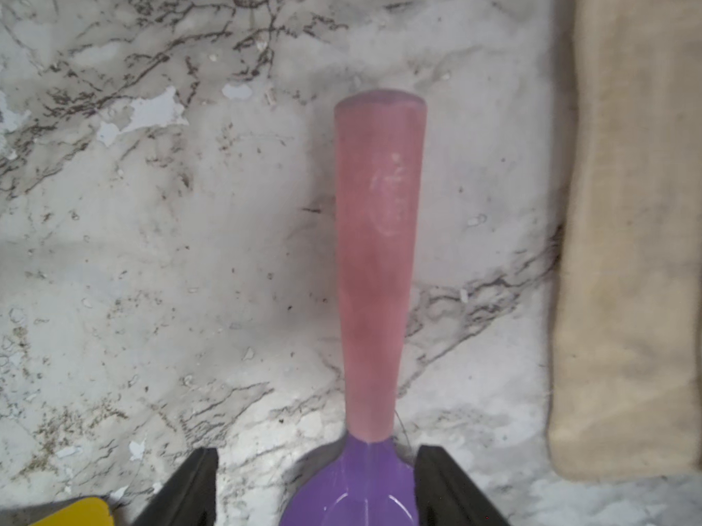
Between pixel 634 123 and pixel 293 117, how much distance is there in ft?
0.386

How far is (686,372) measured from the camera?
141 millimetres

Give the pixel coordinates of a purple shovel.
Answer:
[373, 267]

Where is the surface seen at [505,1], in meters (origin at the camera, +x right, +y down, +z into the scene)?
(0.050, -0.082, 0.127)

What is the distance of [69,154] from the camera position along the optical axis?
0.378 ft

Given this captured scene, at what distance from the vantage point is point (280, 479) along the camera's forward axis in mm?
135

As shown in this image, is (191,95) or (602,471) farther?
(602,471)

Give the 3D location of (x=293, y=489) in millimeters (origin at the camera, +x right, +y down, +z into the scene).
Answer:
(-23, 85, 136)

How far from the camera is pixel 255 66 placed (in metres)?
0.120

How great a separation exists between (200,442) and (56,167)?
0.111m

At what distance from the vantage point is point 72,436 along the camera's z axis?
125 mm

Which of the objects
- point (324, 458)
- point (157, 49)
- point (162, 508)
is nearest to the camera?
point (162, 508)

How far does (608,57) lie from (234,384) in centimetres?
17.0

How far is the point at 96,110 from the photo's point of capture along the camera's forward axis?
11.5cm

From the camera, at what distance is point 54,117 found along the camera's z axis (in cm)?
11.3

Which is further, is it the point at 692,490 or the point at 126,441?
the point at 692,490

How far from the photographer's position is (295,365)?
13.1 centimetres

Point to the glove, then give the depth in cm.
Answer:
(637, 234), 13.8 cm
